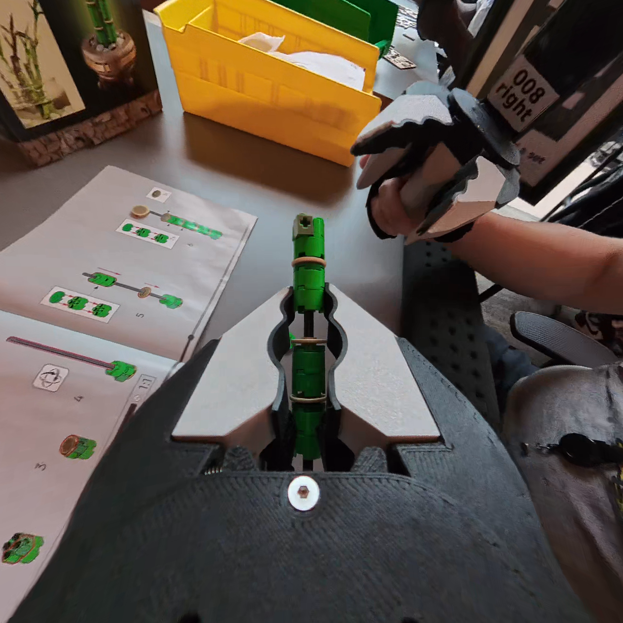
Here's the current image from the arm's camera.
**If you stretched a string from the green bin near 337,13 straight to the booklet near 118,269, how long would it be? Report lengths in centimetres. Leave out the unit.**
61

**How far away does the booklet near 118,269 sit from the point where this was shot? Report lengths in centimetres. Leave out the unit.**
24

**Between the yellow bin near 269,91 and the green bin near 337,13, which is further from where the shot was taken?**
green bin

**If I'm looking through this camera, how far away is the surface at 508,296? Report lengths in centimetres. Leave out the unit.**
147

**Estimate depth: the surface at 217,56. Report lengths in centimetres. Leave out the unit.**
32

